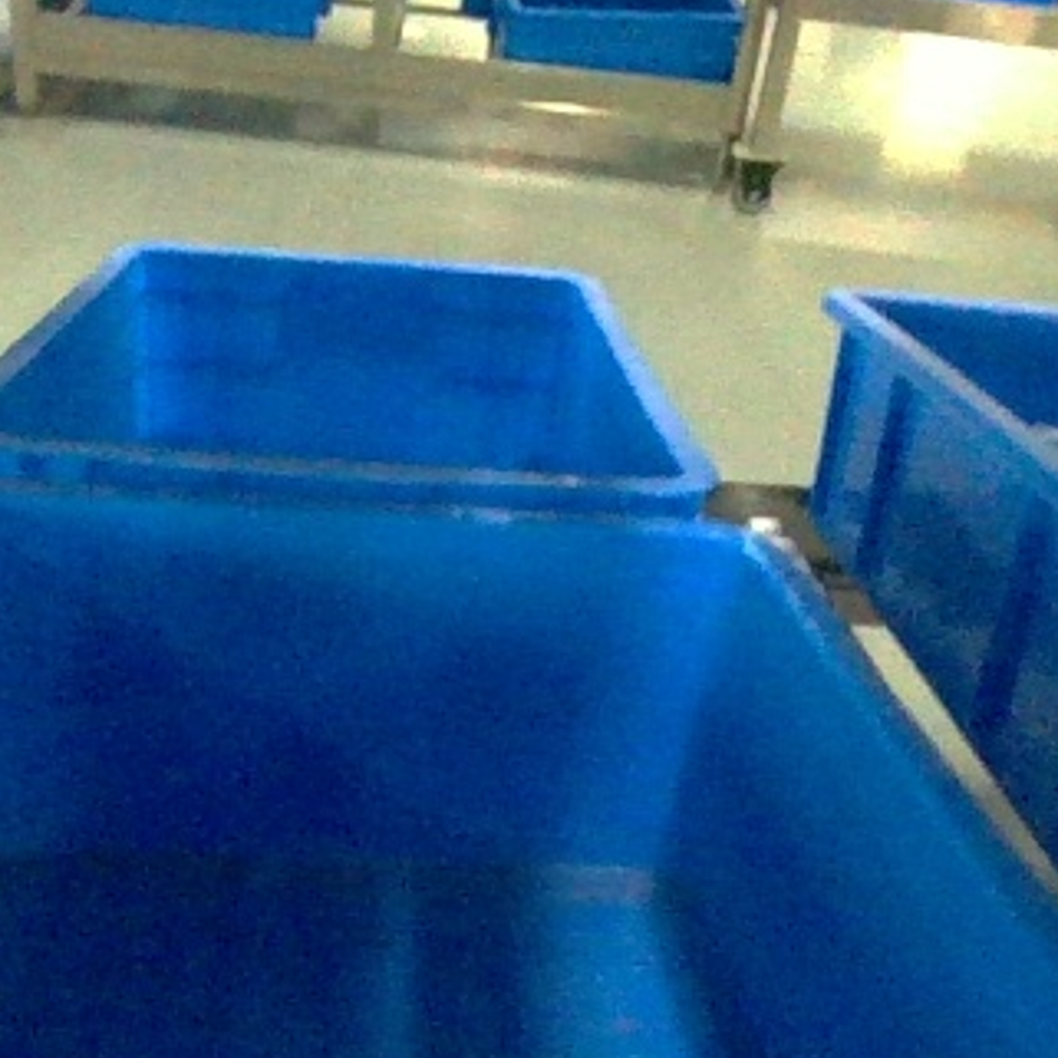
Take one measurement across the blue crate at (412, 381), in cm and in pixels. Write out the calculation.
Physical size ≈ 31.4 cm
Edge pixels: (5, 358), (663, 396)
Size in pixels = √((663 − 5)² + (396 − 358)²) = 659 px
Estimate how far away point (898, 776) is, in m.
0.36
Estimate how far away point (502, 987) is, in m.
0.49
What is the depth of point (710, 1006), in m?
0.48
